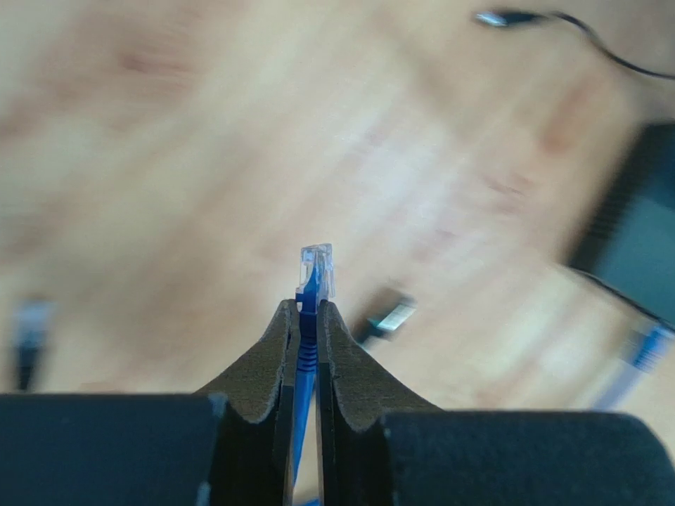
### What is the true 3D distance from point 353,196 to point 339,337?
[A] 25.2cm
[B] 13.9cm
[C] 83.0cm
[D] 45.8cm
B

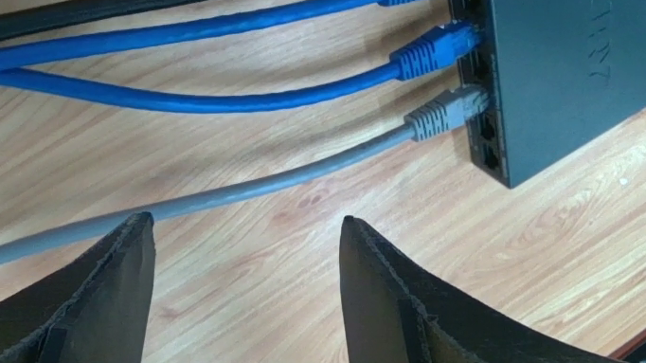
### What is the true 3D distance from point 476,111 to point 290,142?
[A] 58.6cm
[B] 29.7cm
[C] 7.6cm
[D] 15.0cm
C

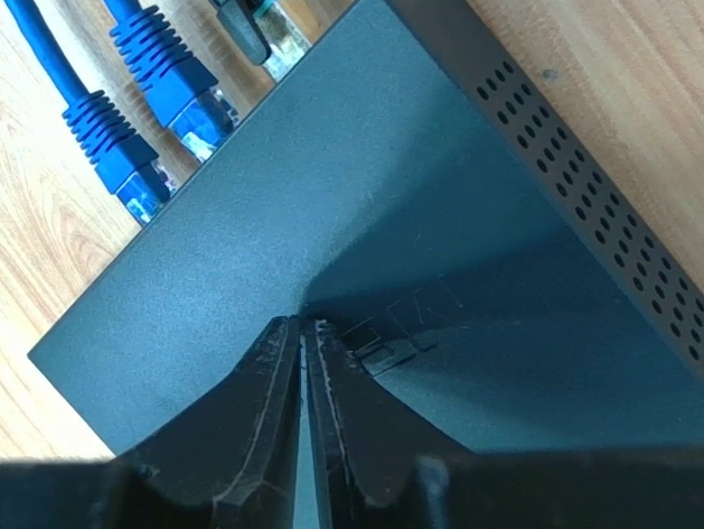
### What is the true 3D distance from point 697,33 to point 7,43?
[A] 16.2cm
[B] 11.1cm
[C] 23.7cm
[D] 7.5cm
A

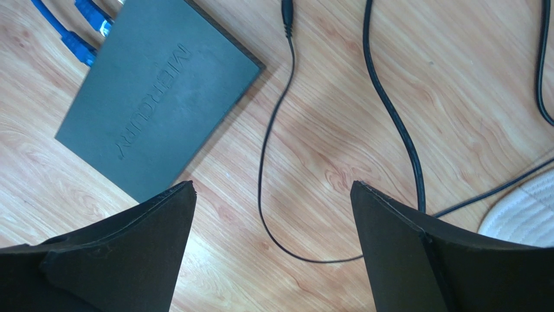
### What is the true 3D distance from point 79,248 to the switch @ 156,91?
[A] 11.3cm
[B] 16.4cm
B

